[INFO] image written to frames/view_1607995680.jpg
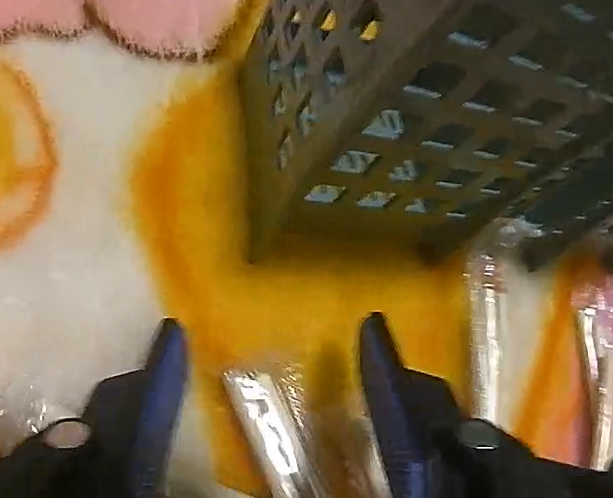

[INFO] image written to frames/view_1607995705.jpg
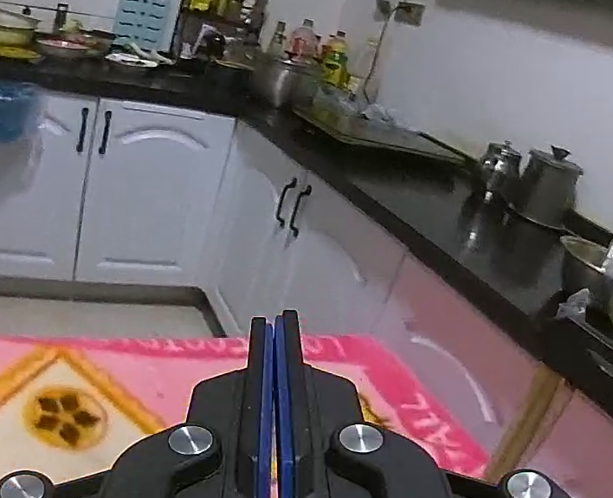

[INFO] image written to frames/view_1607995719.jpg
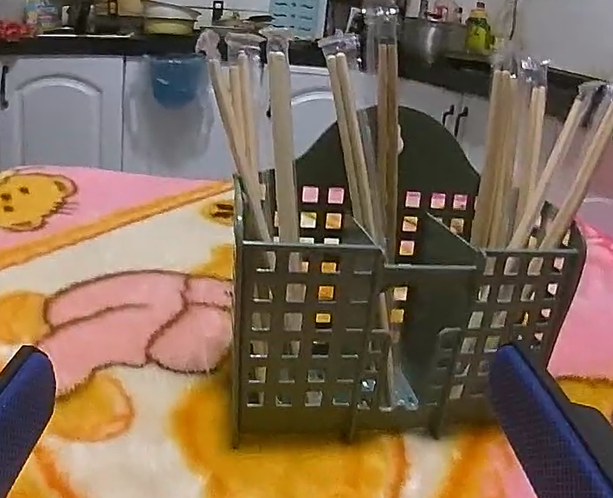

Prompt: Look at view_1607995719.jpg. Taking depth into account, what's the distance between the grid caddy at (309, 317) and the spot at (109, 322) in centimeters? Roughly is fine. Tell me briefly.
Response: ~17 centimeters

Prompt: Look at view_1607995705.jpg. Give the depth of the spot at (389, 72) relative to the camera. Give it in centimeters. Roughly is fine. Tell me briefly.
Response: Looks like 181 centimeters.

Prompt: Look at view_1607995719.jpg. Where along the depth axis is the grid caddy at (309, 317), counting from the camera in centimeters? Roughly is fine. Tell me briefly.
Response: Depth: 24 centimeters.

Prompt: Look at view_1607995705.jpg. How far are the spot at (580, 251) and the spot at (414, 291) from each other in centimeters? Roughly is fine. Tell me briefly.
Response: Close to 28 centimeters.

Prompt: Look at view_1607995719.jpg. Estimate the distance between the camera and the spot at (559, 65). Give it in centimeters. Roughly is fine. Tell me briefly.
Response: It's about 156 centimeters away.

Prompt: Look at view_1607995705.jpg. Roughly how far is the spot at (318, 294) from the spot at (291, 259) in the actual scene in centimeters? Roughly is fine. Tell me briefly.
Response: Close to 14 centimeters.

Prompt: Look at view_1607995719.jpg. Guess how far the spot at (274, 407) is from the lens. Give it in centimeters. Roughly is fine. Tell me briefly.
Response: Maybe 26 centimeters.

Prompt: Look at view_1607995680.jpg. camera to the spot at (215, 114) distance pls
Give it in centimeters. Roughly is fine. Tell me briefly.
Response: 15 centimeters from the camera.

